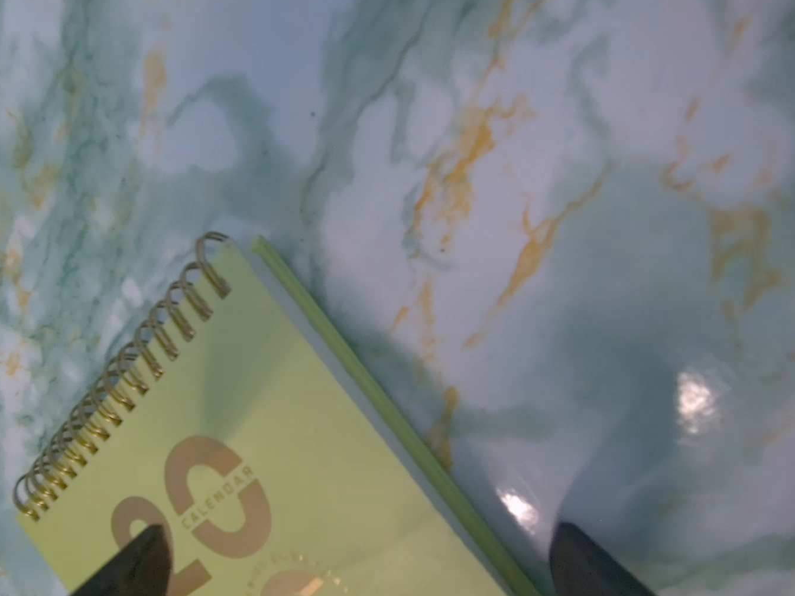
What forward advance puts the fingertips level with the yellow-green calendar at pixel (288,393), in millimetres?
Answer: 14 mm
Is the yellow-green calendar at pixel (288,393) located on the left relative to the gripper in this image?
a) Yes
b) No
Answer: a
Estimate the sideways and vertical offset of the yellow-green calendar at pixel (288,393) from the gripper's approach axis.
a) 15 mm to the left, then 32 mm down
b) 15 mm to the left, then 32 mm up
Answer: b
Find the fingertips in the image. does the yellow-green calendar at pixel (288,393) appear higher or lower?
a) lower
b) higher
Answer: b
